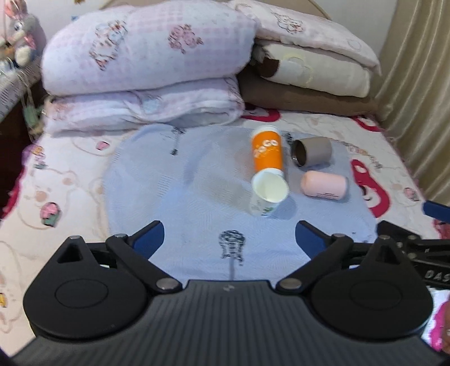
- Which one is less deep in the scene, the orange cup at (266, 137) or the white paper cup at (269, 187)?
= white paper cup
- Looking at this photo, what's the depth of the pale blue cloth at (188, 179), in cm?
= 46.5
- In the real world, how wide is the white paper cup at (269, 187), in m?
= 0.066
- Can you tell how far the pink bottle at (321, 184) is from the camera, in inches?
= 17.3
